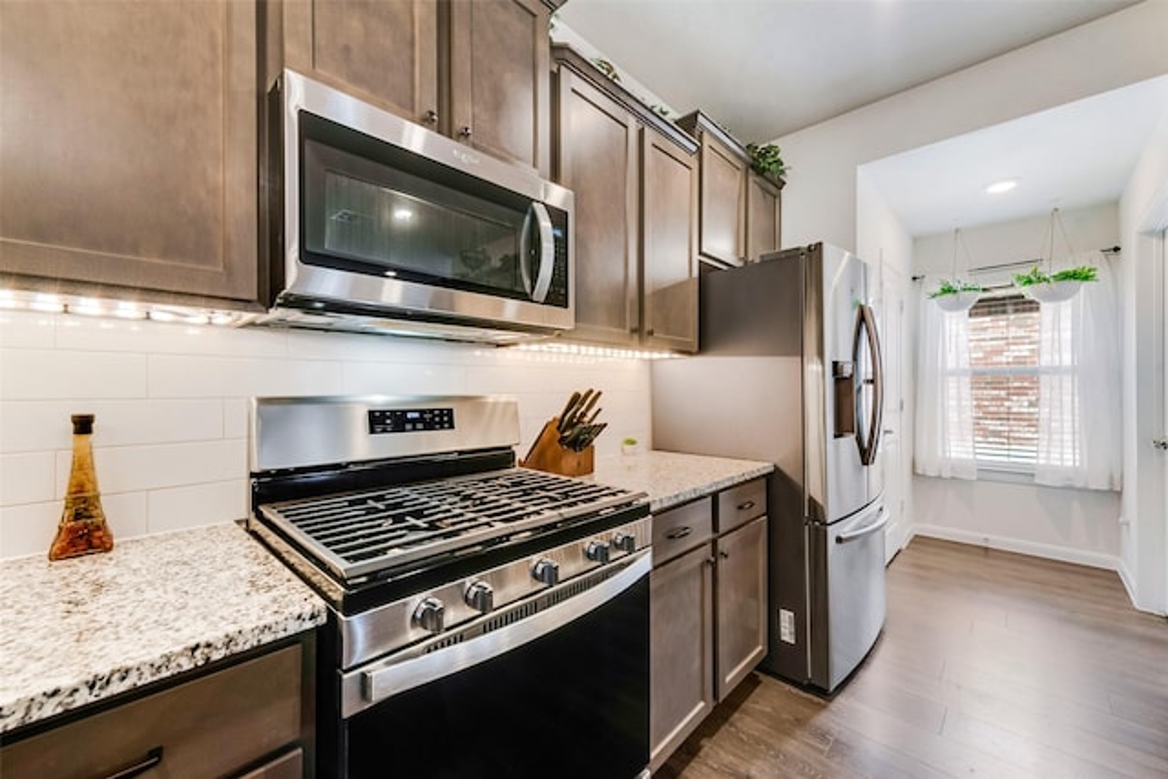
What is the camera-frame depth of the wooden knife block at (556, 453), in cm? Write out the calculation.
Edge pixels: (521, 462), (595, 462)
Physical size parallel to the image plane ≈ 27.2 cm
Size in the image = 595 − 521 = 74 px
Focal length ≈ 490 px
Distance = focal length × physical size / size in the image = 490 × 27.2 / 74 = 180.1 cm
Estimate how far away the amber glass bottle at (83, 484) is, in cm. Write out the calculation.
Edge pixels: (72, 414), (94, 554)
Physical size parallel to the image plane ≈ 28.4 cm
Size in the image = √((94 − 72)² + (554 − 414)²) = 142 px
Distance = focal length × physical size / size in the image = 490 × 28.4 / 142 = 98.0 cm
